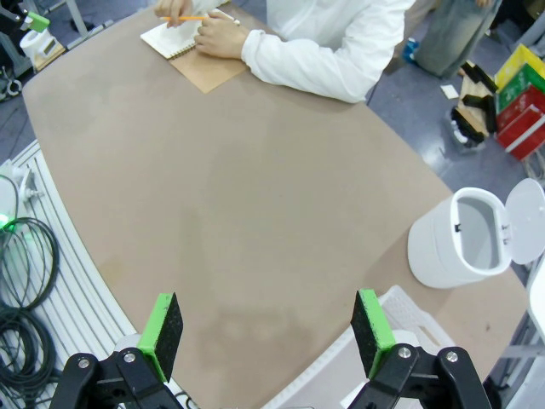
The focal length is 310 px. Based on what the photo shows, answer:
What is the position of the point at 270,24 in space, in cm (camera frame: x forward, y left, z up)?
(72.7, 0.6, 50.2)

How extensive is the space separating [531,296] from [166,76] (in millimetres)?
928

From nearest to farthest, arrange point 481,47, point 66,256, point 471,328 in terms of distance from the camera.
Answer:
point 471,328, point 66,256, point 481,47

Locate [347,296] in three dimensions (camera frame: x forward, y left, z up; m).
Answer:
(0.469, -0.119, -0.134)

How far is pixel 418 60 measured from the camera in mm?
1894

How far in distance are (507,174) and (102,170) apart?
7.500 ft

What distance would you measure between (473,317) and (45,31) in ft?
7.694

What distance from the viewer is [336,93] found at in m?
0.560

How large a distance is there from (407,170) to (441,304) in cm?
26.1

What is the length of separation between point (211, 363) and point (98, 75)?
64.7cm

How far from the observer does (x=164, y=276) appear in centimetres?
45.7

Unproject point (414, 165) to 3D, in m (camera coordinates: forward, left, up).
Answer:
(0.565, -0.280, 0.091)

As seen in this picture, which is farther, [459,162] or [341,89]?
[459,162]

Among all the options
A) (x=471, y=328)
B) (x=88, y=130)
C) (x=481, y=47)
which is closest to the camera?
(x=471, y=328)

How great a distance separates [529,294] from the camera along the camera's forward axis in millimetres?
486

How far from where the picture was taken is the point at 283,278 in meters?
0.472

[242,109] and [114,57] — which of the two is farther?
[114,57]

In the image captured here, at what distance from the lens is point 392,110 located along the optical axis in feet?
5.755

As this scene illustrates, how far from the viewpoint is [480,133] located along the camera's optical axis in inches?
63.24

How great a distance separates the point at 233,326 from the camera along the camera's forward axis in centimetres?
44.0

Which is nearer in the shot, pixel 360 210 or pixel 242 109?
pixel 360 210

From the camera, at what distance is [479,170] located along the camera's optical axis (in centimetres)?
167.5

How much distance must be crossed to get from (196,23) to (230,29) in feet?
0.492
